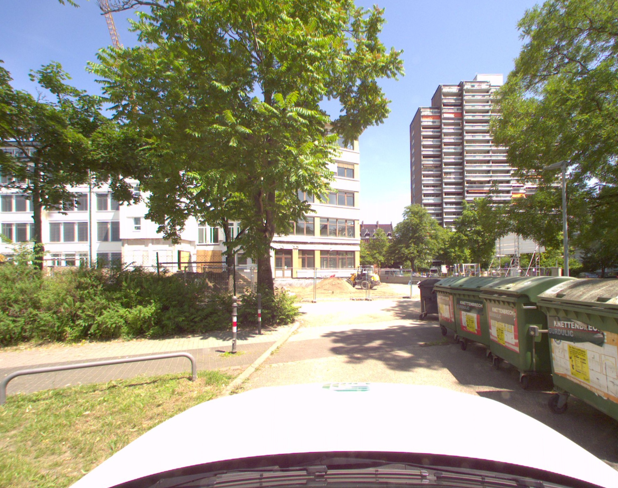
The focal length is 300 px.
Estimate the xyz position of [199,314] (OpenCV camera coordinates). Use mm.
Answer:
(-2858, 1886, 8245)

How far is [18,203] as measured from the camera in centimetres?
4641

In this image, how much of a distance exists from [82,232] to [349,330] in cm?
4902

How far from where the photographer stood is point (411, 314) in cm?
1118

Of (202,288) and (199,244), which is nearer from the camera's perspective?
(202,288)

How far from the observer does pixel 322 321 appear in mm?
9803

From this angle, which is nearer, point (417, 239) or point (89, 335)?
point (89, 335)

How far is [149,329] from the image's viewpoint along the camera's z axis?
7823 millimetres

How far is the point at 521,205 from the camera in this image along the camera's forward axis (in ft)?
36.0

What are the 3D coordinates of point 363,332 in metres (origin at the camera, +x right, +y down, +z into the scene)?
(1.45, 2.31, 7.60)

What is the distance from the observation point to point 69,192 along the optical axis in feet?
28.3

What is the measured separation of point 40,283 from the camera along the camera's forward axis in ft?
27.1

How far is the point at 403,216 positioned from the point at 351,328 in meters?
45.2

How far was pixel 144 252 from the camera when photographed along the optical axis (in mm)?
39856

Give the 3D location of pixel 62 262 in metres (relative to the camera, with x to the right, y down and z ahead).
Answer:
(-33.40, 2.67, 45.07)

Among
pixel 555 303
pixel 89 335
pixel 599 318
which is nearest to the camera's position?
pixel 599 318

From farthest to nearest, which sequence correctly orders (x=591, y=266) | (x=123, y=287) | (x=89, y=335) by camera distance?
(x=591, y=266) → (x=123, y=287) → (x=89, y=335)

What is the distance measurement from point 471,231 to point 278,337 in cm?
3617

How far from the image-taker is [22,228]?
46.3 metres

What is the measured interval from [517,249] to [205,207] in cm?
3026

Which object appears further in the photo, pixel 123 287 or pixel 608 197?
pixel 608 197

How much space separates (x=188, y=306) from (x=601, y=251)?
50.6 m

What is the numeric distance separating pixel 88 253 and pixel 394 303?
44.6 meters
